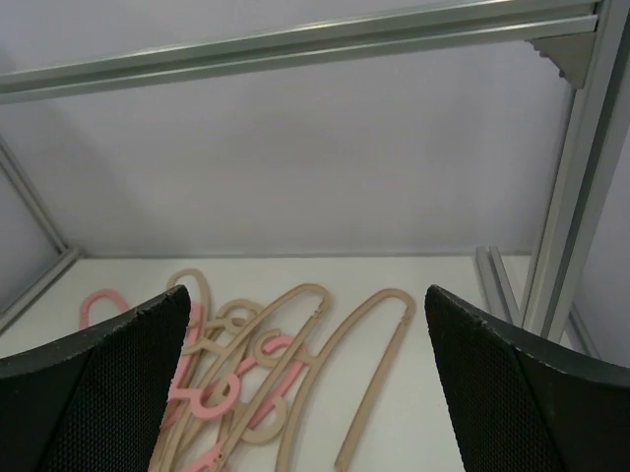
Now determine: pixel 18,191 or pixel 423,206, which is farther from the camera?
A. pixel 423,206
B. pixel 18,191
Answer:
B
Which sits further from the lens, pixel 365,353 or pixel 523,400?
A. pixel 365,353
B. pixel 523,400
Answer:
A
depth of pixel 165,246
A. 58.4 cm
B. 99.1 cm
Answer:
B
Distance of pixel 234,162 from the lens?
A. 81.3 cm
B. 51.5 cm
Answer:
A
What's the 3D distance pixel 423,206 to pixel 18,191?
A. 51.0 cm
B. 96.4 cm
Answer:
B
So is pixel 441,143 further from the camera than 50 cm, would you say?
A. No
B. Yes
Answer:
B
